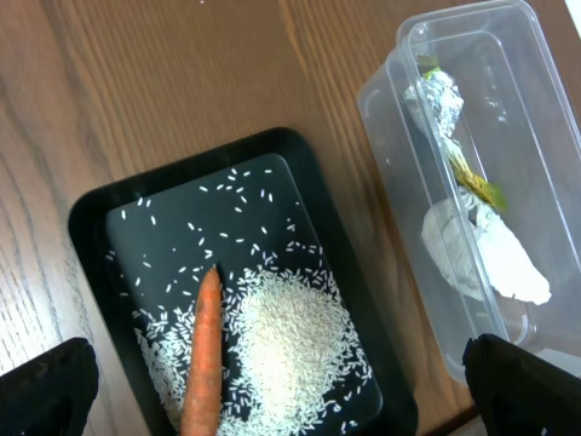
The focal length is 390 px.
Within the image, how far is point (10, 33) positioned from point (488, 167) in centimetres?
42.7

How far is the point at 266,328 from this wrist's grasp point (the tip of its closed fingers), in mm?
233

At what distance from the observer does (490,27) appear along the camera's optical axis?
0.329 meters

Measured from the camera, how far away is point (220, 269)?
316 millimetres

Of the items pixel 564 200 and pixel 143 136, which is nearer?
pixel 143 136

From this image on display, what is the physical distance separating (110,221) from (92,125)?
76 mm

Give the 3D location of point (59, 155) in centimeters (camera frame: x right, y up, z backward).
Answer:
(-17.5, 4.7, -29.2)

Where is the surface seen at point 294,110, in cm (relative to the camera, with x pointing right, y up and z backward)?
(0.3, 9.5, -35.0)

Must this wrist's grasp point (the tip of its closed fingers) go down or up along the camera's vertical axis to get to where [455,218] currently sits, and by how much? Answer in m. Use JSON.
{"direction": "up", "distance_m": 0.033}

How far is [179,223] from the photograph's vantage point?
0.311m

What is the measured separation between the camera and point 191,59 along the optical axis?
32.9 cm

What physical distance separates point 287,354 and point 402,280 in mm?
125

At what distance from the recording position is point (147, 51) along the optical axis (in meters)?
0.319

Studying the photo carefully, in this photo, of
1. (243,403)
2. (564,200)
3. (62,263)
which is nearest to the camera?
(62,263)

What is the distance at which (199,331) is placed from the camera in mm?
292

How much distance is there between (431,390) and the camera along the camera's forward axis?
359 millimetres

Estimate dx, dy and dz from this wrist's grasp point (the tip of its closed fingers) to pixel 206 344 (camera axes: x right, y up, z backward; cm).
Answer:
(-5.9, -6.0, -19.5)

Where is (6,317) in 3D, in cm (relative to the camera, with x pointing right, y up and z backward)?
(-20.2, -7.1, -27.1)

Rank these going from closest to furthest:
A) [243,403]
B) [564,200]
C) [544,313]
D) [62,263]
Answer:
[62,263] < [243,403] < [564,200] < [544,313]

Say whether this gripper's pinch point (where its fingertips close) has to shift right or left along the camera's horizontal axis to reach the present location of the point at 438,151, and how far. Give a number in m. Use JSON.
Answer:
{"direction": "right", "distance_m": 0.107}

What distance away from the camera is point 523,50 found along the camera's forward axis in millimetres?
325

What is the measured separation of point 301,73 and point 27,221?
0.255m

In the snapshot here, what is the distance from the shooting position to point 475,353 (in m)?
0.095

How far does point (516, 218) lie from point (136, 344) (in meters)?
0.351

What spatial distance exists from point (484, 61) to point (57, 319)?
41.0cm

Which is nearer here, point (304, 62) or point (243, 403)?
point (243, 403)

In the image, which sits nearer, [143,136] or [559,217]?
[143,136]
